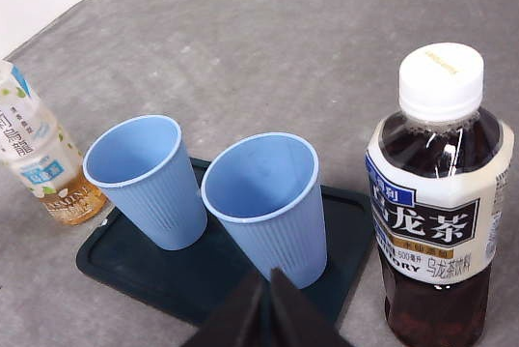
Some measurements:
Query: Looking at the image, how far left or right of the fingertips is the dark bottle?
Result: right 0.073 metres
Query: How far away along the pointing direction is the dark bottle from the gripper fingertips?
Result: 0.067 metres
